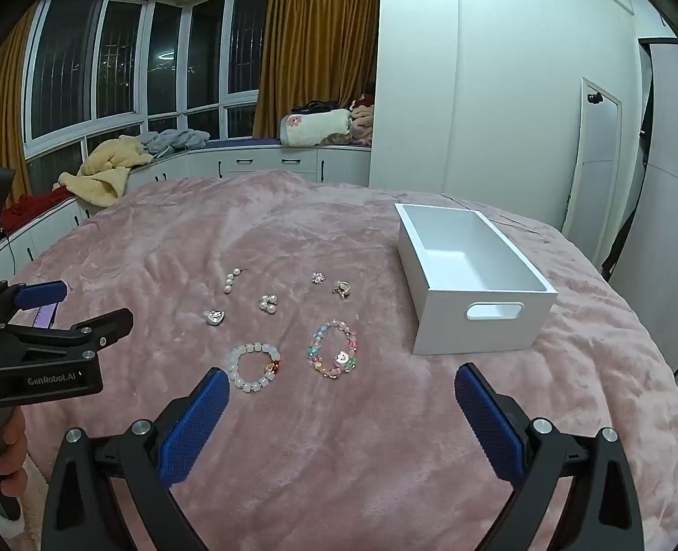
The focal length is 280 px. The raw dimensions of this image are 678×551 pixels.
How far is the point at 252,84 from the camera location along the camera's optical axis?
1.997 meters

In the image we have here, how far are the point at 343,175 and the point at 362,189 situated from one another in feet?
2.933

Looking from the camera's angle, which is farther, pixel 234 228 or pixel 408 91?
pixel 408 91

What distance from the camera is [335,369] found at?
0.995 feet

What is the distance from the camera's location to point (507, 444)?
5.9cm

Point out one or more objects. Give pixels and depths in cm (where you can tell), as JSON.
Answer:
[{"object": "pearl strand", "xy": [230, 280]}, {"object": "gold ring", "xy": [342, 288]}, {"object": "white bead bracelet", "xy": [253, 366]}, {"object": "white wardrobe wall", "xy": [502, 99], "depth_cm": 104.0}, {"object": "empty white box", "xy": [472, 280], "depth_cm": 48.0}, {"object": "small silver flower", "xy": [318, 278], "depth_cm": 44.6}]

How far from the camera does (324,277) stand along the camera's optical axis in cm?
45.0

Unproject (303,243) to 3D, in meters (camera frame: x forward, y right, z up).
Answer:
(0.533, -0.068, 0.063)

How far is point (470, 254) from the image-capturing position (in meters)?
0.538

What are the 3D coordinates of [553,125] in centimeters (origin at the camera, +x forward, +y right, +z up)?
(102.6, 117.6, 84.5)

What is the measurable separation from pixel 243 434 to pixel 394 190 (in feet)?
2.826

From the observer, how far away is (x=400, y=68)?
1.045 metres

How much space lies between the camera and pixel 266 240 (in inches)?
20.36

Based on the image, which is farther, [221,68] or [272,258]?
[221,68]

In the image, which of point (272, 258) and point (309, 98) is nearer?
point (272, 258)

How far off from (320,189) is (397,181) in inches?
26.13

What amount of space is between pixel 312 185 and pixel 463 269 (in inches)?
22.87

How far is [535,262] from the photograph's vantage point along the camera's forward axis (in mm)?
529
